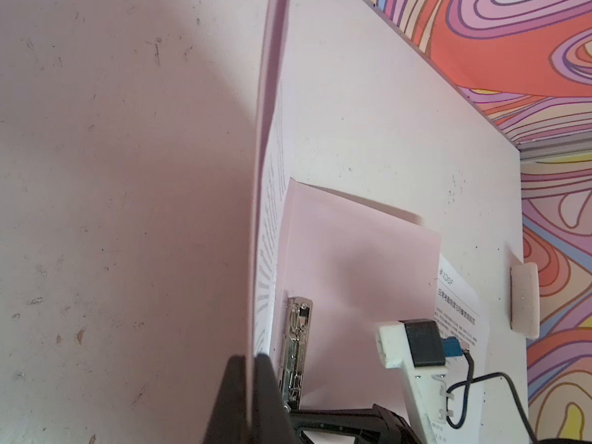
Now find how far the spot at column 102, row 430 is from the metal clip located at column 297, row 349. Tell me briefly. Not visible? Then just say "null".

Around 6.7 in, point to point.

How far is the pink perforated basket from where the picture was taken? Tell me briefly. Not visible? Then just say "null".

null

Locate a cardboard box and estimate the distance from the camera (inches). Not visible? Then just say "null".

null

